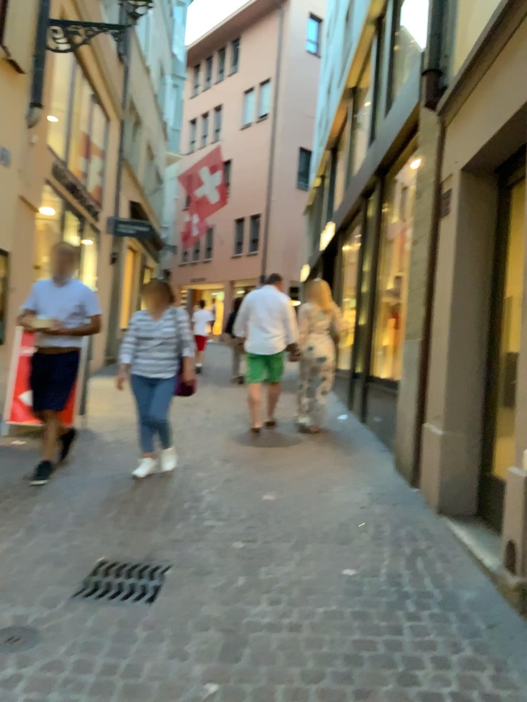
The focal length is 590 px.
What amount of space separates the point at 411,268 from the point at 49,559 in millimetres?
3344

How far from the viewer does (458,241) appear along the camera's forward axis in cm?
404

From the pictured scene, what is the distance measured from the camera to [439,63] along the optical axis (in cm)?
432

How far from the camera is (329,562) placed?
300 cm

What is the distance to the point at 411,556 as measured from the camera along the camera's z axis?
10.1ft

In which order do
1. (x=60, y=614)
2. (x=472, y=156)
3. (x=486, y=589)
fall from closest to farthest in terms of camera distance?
(x=60, y=614) → (x=486, y=589) → (x=472, y=156)

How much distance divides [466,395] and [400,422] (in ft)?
3.26

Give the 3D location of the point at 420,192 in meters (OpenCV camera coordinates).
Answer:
(1.26, -1.21, 4.70)

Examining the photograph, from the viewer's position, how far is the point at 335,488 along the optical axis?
13.9 feet

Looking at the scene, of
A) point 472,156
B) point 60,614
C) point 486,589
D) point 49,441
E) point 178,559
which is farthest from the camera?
point 49,441

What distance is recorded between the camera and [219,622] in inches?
94.3

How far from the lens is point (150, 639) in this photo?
7.44ft

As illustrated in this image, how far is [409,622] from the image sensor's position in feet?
7.95

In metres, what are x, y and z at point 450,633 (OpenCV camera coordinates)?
(0.75, 1.16, 2.35)

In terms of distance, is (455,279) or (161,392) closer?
(455,279)

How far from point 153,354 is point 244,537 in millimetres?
1753

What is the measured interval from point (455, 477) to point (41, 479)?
2.84m

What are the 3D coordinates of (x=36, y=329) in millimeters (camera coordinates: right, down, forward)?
(-1675, -106, 4340)

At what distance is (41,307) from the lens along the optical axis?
14.3ft

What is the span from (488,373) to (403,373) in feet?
3.48

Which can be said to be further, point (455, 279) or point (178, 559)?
point (455, 279)

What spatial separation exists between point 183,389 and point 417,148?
2.76m

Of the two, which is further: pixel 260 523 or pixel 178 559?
pixel 260 523
